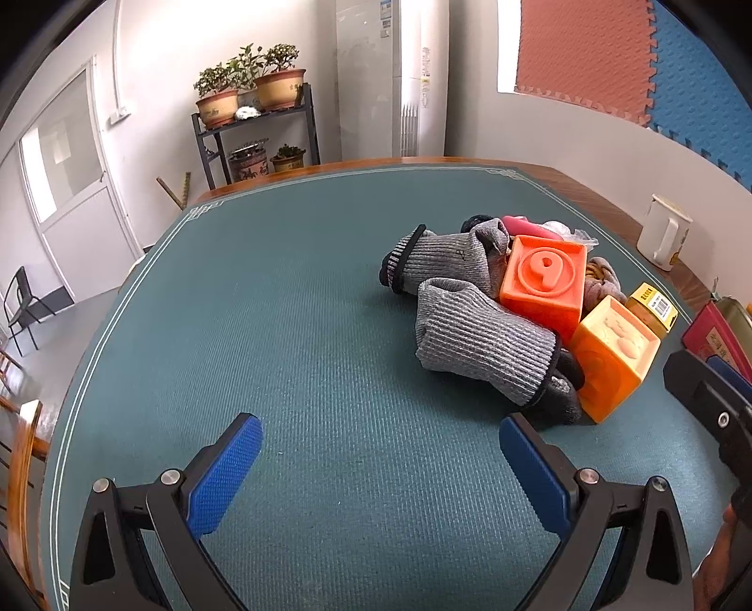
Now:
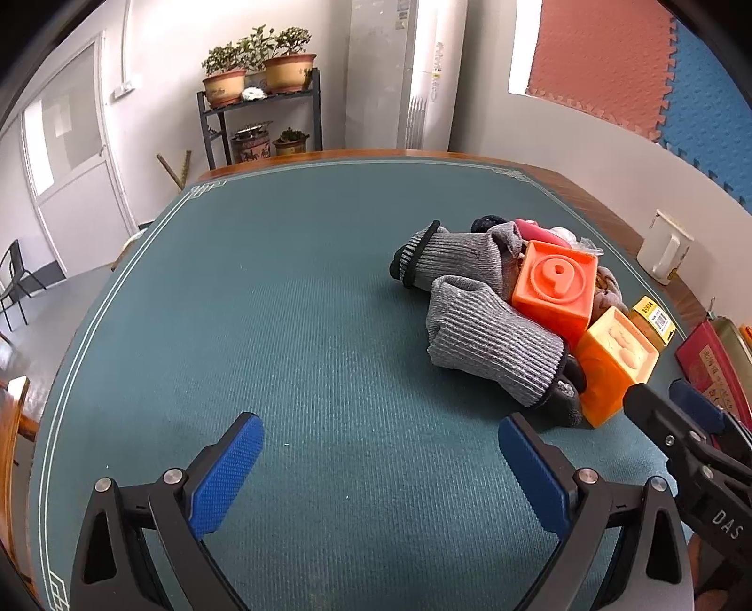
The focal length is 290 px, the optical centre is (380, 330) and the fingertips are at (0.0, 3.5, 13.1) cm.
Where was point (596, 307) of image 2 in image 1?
[593, 298]
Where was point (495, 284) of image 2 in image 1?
[482, 283]
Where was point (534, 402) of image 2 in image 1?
[527, 400]
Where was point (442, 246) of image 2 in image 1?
[428, 249]
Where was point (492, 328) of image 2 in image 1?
[478, 327]
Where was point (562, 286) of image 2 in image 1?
[551, 279]
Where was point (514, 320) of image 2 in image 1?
[502, 317]
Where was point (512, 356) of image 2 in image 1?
[500, 355]
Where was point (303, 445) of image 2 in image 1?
[296, 453]
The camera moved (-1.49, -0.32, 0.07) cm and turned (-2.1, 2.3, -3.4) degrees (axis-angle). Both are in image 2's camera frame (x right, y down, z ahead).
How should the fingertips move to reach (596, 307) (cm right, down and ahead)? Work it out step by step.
Match in image 1: (593, 298)
Lens distortion: too large to triangulate
Depth by eye: about 20.8 cm
Right of the camera: about 19.6 cm
Down from the camera: about -2.1 cm
From the fingertips = (right, down, depth) - fingertips = (19.6, -2.1, 20.8) - (0.0, 3.5, 13.1) = (19.6, -5.6, 7.7) cm
Between the fingers? no
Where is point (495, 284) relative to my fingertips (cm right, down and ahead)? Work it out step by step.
Match in image 1: (482, 283)
Lens distortion: too large to triangulate
Depth by eye: about 18.1 cm
Right of the camera: about 7.7 cm
Down from the camera: about -3.1 cm
From the fingertips = (right, down, depth) - fingertips = (7.7, -3.1, 18.1) - (0.0, 3.5, 13.1) = (7.7, -6.6, 5.0) cm
Between the fingers? no
